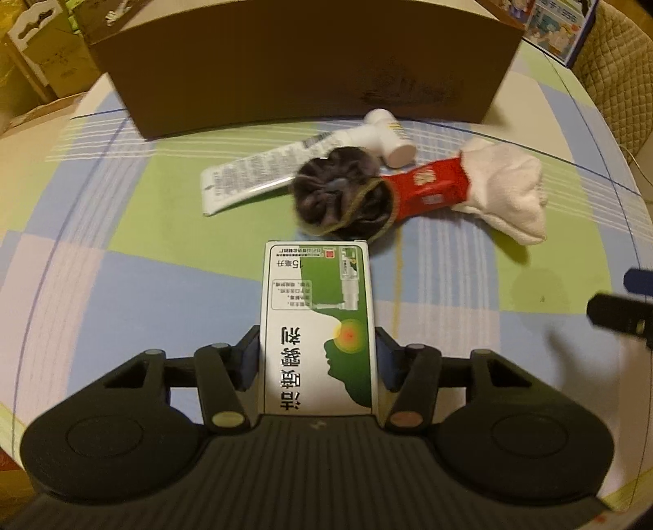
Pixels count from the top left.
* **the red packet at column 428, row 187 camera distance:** 187 mm.
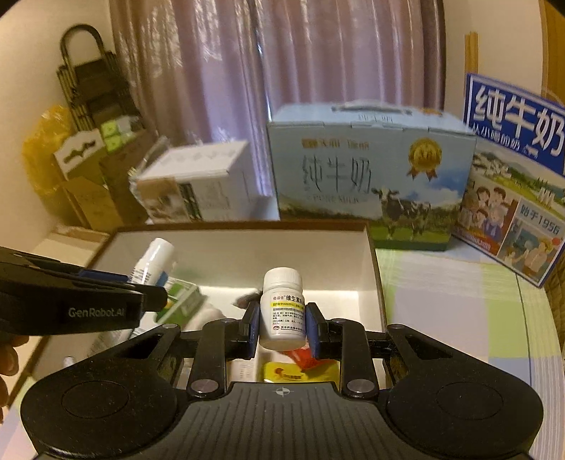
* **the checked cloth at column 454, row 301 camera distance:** 308 mm.
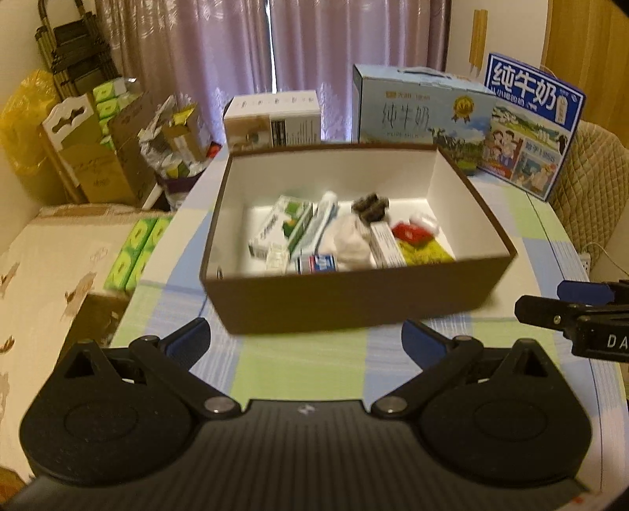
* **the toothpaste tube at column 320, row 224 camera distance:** 444 mm.
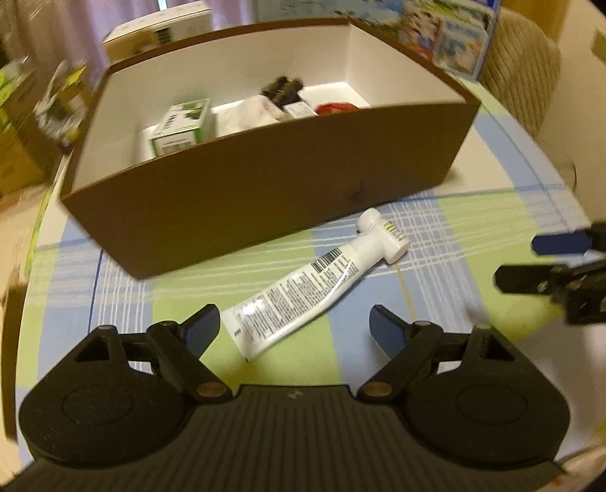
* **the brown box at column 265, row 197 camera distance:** 204 mm.
